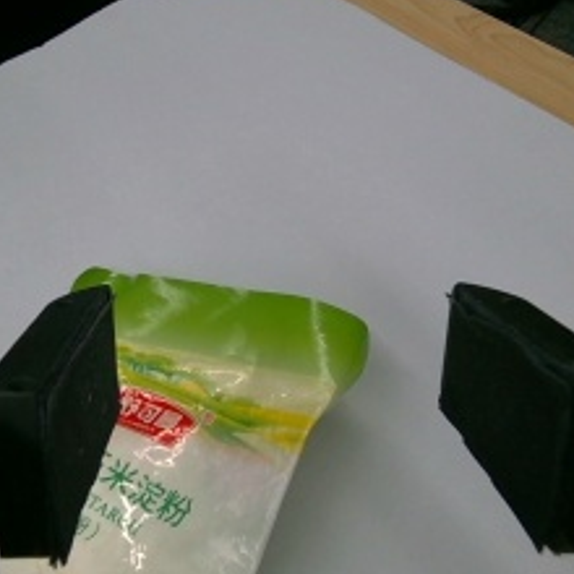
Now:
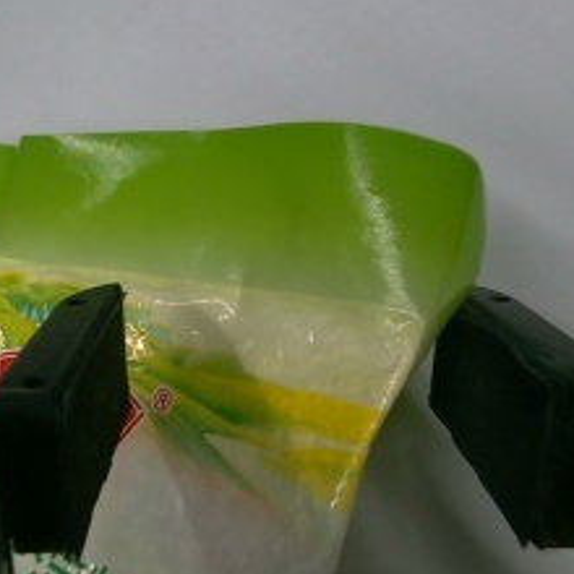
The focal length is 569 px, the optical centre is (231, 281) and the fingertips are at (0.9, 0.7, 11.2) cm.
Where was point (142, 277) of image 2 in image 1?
[202, 357]
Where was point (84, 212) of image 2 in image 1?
[167, 319]
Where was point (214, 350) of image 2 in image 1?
[239, 394]
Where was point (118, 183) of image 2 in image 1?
[188, 307]
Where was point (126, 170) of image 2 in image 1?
[194, 301]
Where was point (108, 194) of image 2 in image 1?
[182, 311]
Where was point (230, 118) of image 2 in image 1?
[249, 277]
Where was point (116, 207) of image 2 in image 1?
[186, 319]
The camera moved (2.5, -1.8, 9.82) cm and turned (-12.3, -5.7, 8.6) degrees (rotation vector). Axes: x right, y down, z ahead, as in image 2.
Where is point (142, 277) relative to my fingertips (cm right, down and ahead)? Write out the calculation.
Same point in image 1: (202, 357)
Lens distortion: small
Without the rotation = (202, 357) rotated by (12.3, 5.7, -8.6) degrees = (261, 234)
Shift in x = 261 - 142 = 119 px
Pixels from centre = 261 - 231 = 30 px
Depth = (focal length * move right - pixels from centre * move ahead) / shift = (569 * 2.5 - 30 * 9.82) / 119 = (1422.5 - 294.6) / 119 = 1127.9 / 119 = 9.5 cm
Right of the camera = (x - centre x) * depth / focal length = (142 - 231) * 9.5 / 569 = -1.5 cm
Down from the camera = (y - centre y) * depth / focal length = (277 - 281) * 9.5 / 569 = -0.1 cm
From the fingertips = (right, down, depth) - fingertips = (-1.5, -0.1, 9.5) - (0.9, 0.7, 11.2) = (-2.4, -0.8, -1.7) cm
Between the fingers? maybe
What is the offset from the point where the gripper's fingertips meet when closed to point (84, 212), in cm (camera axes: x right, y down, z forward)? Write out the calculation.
Same point in image 1: (167, 319)
Lens distortion: small
Without the rotation = (167, 319) rotated by (12.3, 5.7, -8.6) degrees = (221, 202)
Shift in x = 221 - 84 = 137 px
Pixels from centre = 221 - 231 = -10 px
Depth = (focal length * move right - pixels from centre * move ahead) / shift = (569 * 2.5 - (-10) * 9.82) / 137 = (1422.5 - (-98.2)) / 137 = 1520.7 / 137 = 11.1 cm
Right of the camera = (x - centre x) * depth / focal length = (84 - 231) * 11.1 / 569 = -2.9 cm
Down from the camera = (y - centre y) * depth / focal length = (212 - 281) * 11.1 / 569 = -1.3 cm
From the fingertips = (right, down, depth) - fingertips = (-2.9, -1.3, 11.1) - (0.9, 0.7, 11.2) = (-3.8, -2.0, -0.1) cm
Between the fingers? no
